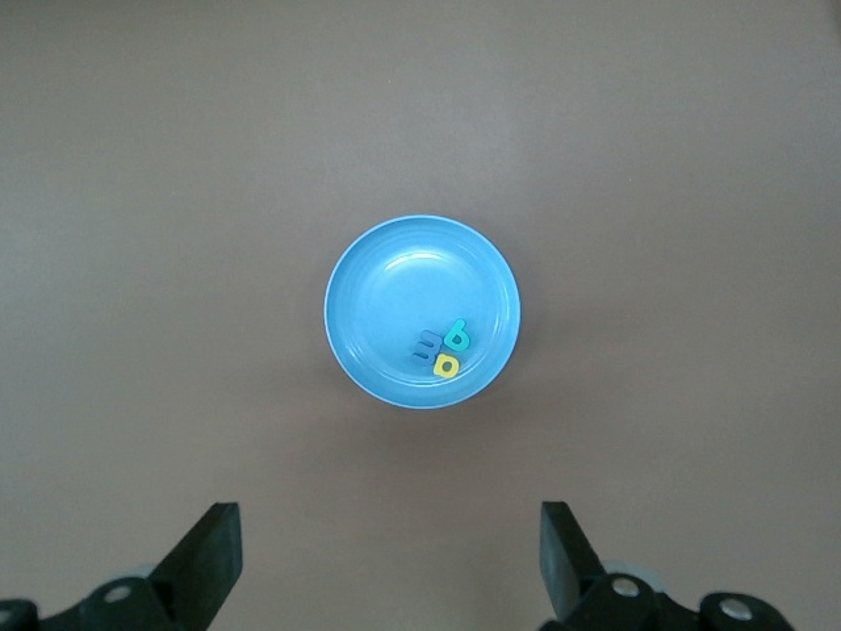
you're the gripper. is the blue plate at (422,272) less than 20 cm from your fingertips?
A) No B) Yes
A)
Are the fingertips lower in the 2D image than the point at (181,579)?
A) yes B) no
B)
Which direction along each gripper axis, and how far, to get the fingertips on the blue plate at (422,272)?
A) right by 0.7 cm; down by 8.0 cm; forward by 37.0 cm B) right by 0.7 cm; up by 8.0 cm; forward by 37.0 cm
B)
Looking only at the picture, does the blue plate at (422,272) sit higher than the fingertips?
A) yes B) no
A)
